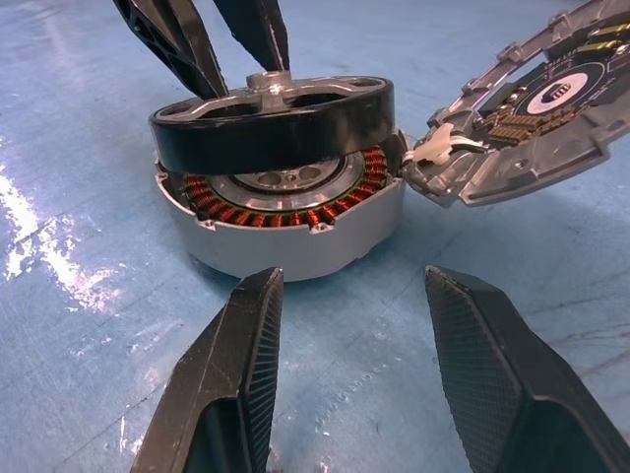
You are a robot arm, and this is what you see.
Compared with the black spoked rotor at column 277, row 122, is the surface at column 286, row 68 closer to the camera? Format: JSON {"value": false}
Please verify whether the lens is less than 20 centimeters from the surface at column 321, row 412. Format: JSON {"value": true}
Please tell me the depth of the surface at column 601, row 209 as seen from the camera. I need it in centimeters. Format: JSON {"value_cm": 17}
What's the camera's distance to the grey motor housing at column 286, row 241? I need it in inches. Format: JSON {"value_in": 5}
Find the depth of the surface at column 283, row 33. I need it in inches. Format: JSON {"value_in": 6}
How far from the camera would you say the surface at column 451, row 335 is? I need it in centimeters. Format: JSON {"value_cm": 8}
